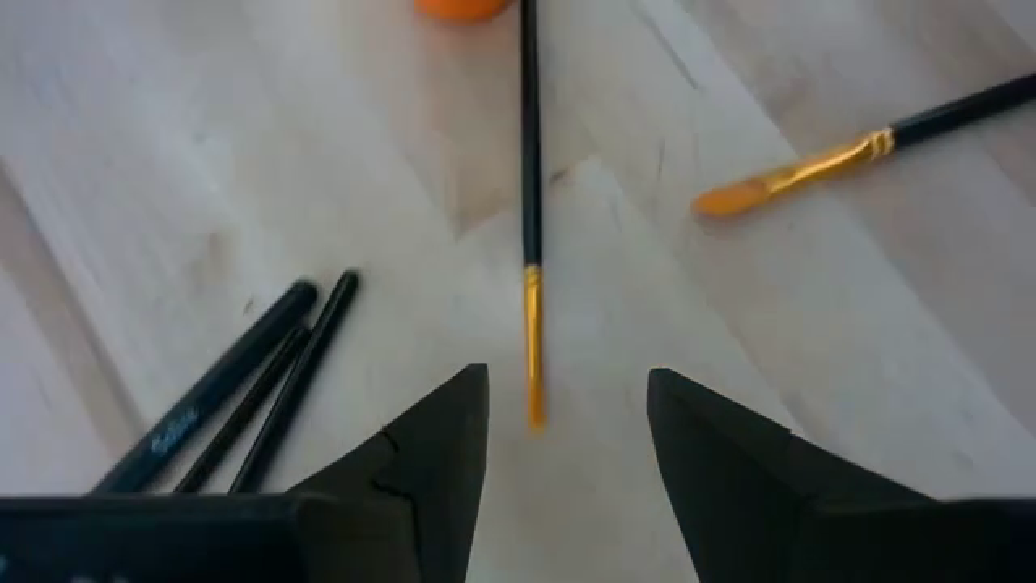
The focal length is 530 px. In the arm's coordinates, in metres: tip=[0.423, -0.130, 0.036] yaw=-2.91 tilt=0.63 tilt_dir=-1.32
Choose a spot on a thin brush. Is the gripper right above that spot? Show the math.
Thin brush: pixel (530, 243)
Going straight down, the gripper lands at: (565, 396)
Gap right in the image ≈ -0.009 m
Gap up in the image ≈ 0.038 m
Image right, in the arm's axes = (cos(yaw), sin(yaw)) = (cos(-2.91), sin(-2.91)) = (-0.973, -0.230)
Image up, in the arm's axes = (-sin(yaw), cos(yaw)) = (0.230, -0.973)
Move = gap right × image right + gap up × image up = -0.009 × (-0.973, -0.230) + 0.038 × (0.230, -0.973) = (0.017, -0.035) m
Goal = tip + move = (0.423, -0.130) + (0.017, -0.035) = (0.440, -0.165) m
Distance to move = √(0.017² + (-0.035)²) = 0.039 m
Lined up (within 0.02 m)? 0.039 ≥ 0.02, so no
